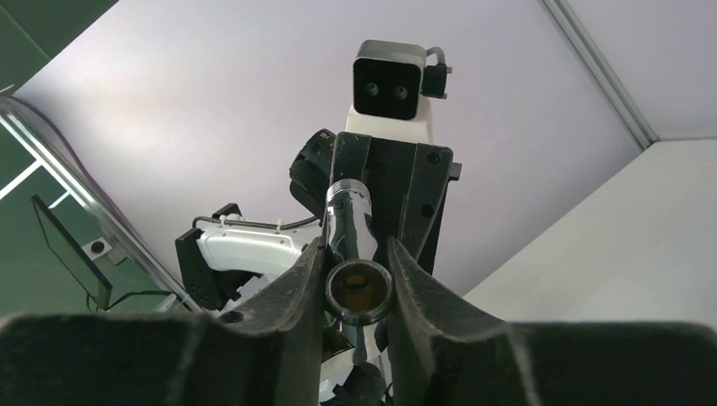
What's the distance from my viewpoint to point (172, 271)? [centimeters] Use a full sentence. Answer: The estimated depth of point (172, 271) from the camera is 80.9 centimeters.
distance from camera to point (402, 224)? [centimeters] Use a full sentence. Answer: Along the camera's viewing axis, point (402, 224) is 19.5 centimeters out.
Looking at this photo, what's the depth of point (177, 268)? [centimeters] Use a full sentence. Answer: Measured from the camera, point (177, 268) is 80.7 centimeters away.
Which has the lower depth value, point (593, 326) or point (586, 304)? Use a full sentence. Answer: Looking at point (593, 326) and point (586, 304), the camera sits closer to point (593, 326).
